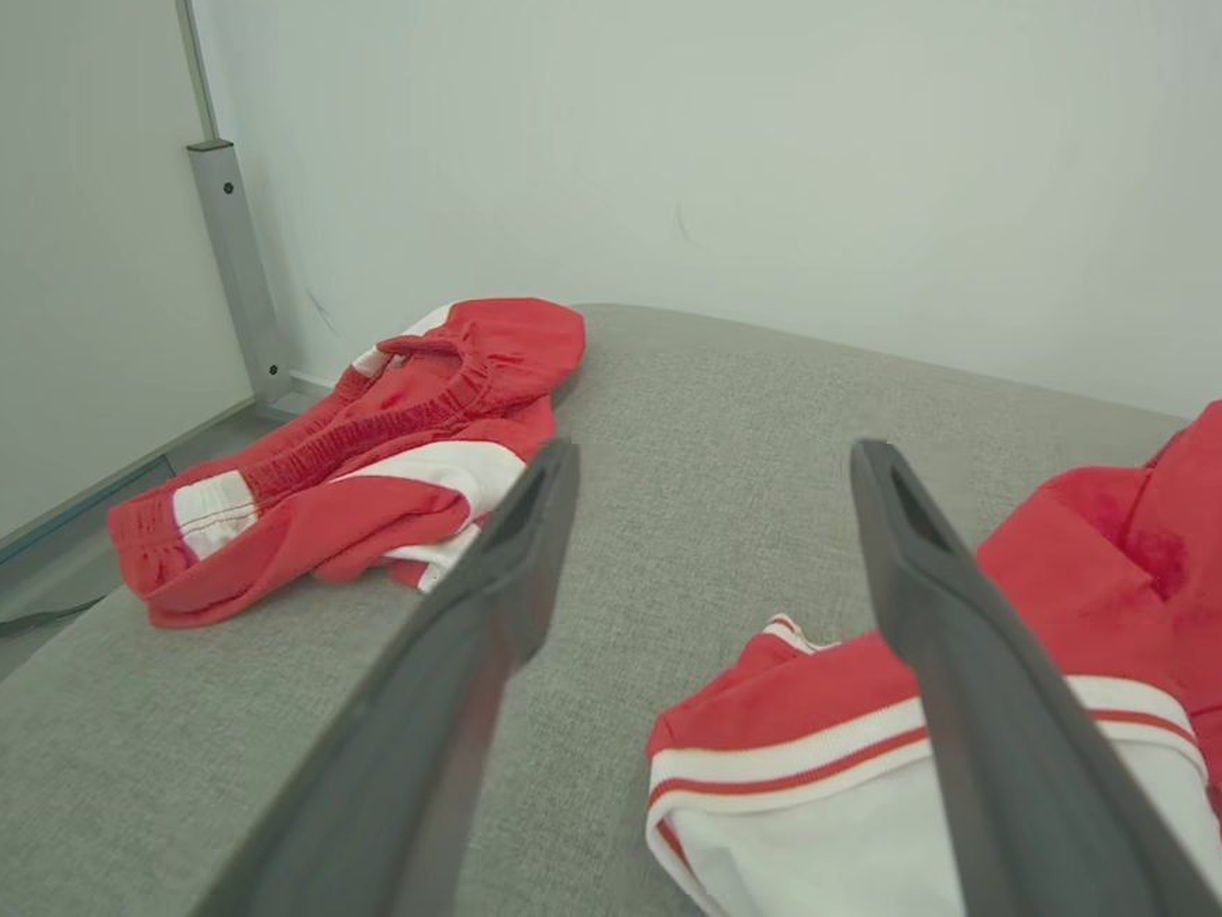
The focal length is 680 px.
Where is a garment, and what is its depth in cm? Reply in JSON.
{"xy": [365, 489], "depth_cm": 23.9}
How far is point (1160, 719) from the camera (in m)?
0.166
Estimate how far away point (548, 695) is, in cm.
21.3
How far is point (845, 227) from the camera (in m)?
0.589
